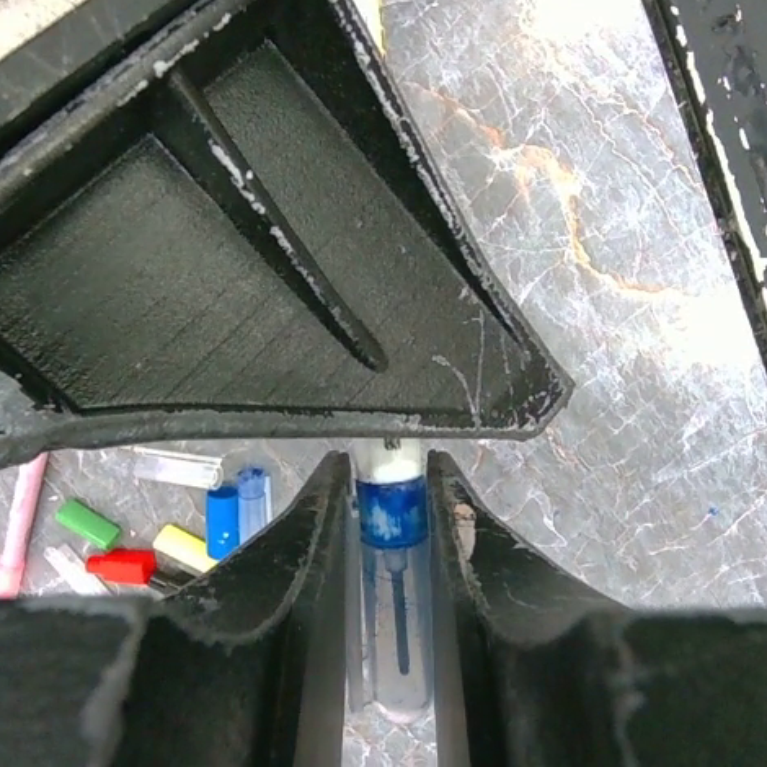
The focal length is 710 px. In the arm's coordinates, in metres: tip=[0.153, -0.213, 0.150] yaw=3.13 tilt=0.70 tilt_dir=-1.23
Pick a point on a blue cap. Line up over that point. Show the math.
Blue cap: at (222, 498)
Going straight down, the gripper lands at: (493, 345)
Gap right in the picture ≈ -0.118 m
Gap up in the picture ≈ -0.071 m
Picture right, in the arm's axes = (cos(yaw), sin(yaw)) = (cos(3.13), sin(3.13)) = (-1.000, 0.012)
Picture up, in the arm's axes = (-sin(yaw), cos(yaw)) = (-0.012, -1.000)
Move = gap right × picture right + gap up × picture up = -0.118 × (-1.000, 0.012) + (-0.071) × (-0.012, -1.000) = (0.119, 0.070) m
Target = tip + move = (0.153, -0.213) + (0.119, 0.070) = (0.272, -0.143) m
Distance to move = √(0.119² + 0.070²) = 0.138 m
Lined up before the move (within 0.02 m)? 0.138 ≥ 0.02, so no
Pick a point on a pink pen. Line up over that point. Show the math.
Pink pen: at (20, 537)
Going straight down, the gripper lands at: (493, 345)
Gap right in the picture ≈ -0.236 m
Gap up in the picture ≈ -0.106 m
Picture right, in the arm's axes = (cos(yaw), sin(yaw)) = (cos(3.13), sin(3.13)) = (-1.000, 0.012)
Picture up, in the arm's axes = (-sin(yaw), cos(yaw)) = (-0.012, -1.000)
Move = gap right × picture right + gap up × picture up = -0.236 × (-1.000, 0.012) + (-0.106) × (-0.012, -1.000) = (0.237, 0.103) m
Target = tip + move = (0.153, -0.213) + (0.237, 0.103) = (0.390, -0.110) m
Distance to move = √(0.237² + 0.103²) = 0.258 m
Lined up before the move (within 0.02 m)? 0.258 ≥ 0.02, so no
